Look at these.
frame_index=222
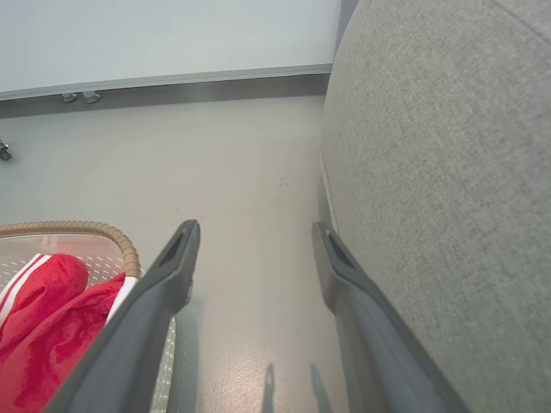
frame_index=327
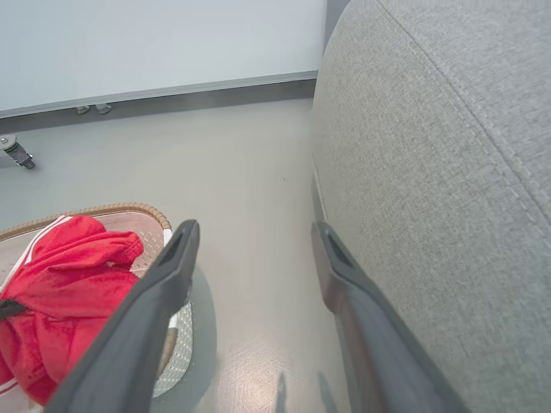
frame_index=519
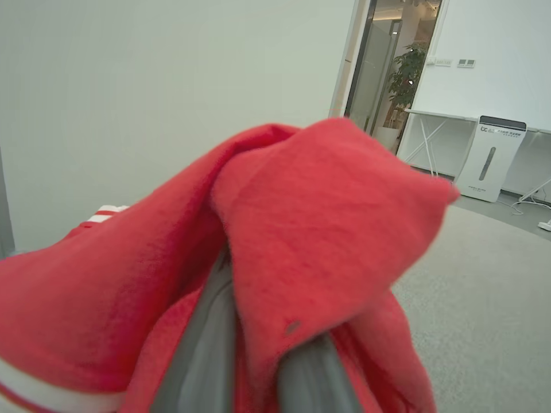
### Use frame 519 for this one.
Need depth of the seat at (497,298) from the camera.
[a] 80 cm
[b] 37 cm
b

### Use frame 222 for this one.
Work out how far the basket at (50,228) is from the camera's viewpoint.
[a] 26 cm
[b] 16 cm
a

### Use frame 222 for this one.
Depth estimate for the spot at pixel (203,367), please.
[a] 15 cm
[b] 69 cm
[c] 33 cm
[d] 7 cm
c

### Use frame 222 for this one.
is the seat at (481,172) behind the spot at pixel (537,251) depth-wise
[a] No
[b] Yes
b

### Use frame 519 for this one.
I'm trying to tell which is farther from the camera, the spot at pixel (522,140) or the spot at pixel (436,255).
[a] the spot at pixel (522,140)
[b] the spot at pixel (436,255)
a

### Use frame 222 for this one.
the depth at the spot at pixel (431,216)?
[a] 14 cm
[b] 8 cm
a

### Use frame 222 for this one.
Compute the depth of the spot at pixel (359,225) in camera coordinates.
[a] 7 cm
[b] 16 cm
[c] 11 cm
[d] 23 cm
d

